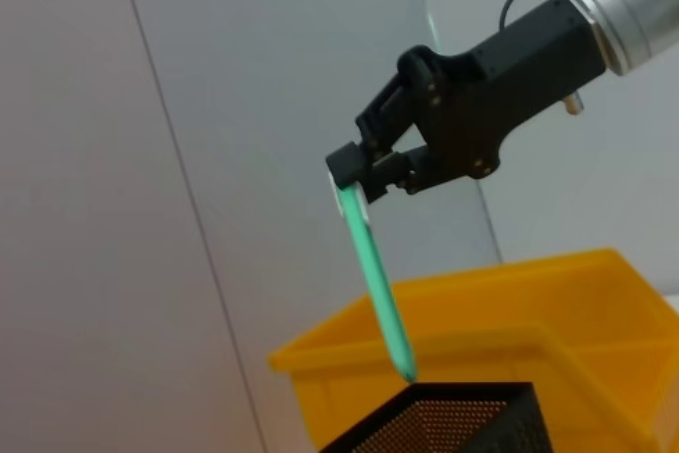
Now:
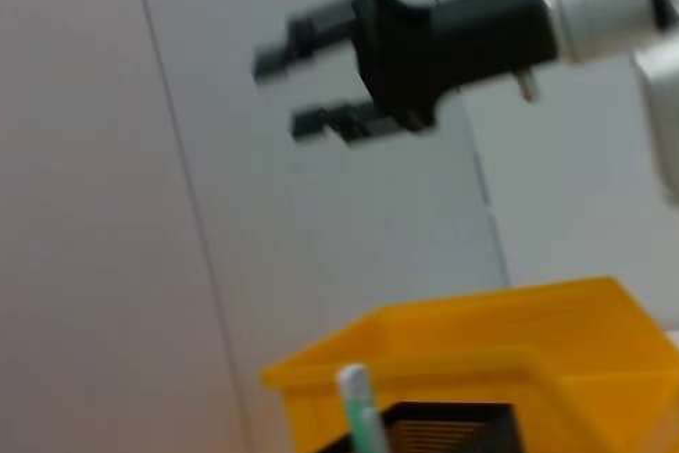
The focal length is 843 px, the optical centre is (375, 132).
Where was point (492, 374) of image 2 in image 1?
[505, 351]
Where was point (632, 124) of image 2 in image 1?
[622, 93]
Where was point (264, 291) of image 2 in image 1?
[264, 274]
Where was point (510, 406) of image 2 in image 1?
[530, 384]
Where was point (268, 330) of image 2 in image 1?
[270, 313]
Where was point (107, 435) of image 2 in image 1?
[116, 427]
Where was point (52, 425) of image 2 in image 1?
[60, 420]
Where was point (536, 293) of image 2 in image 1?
[539, 267]
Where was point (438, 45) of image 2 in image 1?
moved
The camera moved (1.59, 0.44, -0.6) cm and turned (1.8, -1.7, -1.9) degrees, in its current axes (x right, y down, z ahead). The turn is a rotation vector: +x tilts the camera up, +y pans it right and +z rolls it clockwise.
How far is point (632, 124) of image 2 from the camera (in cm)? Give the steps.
Same point in image 1: (622, 93)
Lens distortion: small
With the camera's turn undone = (622, 93) rotated by (-1.8, 1.7, 1.9) degrees = (650, 128)
Disparity in x = 650 - 632 = 18 px
Pixels from centre = 650 - 375 = 275 px
Depth = (focal length · move right - pixels from centre · move ahead) / disparity = (843 · 1.59 - 275 · (-0.6)) / 18 = (1340.37 - (-165)) / 18 = 1505.37 / 18 = 83.6 cm
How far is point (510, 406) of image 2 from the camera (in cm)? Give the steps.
Same point in image 1: (530, 384)
Lens distortion: small
With the camera's turn undone = (530, 384) rotated by (-1.8, 1.7, 1.9) degrees = (549, 420)
Disparity in x = 549 - 510 = 39 px
Pixels from centre = 549 - 375 = 174 px
Depth = (focal length · move right - pixels from centre · move ahead) / disparity = (843 · 1.59 - 174 · (-0.6)) / 39 = (1340.37 - (-104.4)) / 39 = 1444.77 / 39 = 37.0 cm
